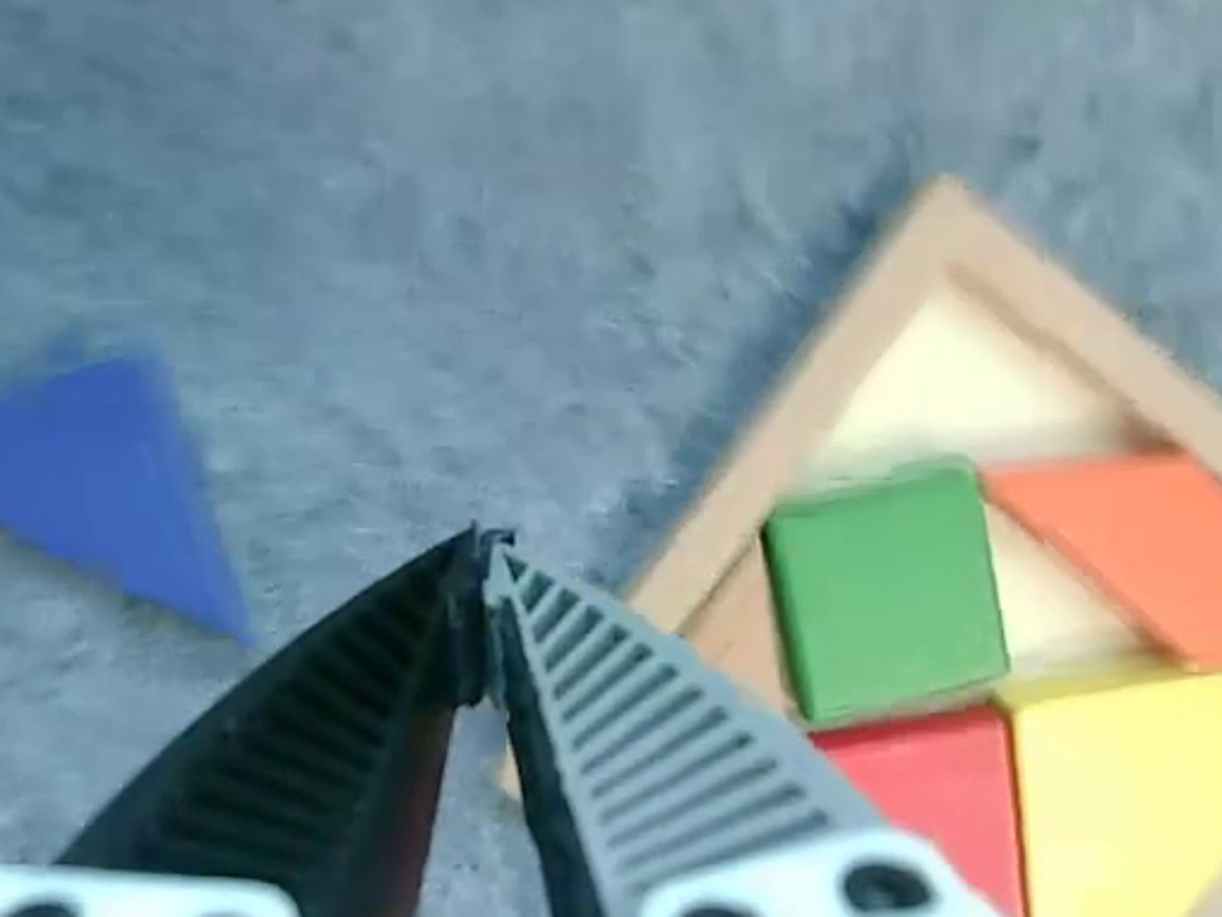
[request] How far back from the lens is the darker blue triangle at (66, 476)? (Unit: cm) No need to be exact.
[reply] It's 17 centimeters away.
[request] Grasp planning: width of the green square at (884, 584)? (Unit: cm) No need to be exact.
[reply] Somewhere near 4 centimeters.
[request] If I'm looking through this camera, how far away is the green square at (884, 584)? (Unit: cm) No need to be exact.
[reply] 18 centimeters.
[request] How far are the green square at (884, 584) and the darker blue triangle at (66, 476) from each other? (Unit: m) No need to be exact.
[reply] Straight line: 0.13 meters.
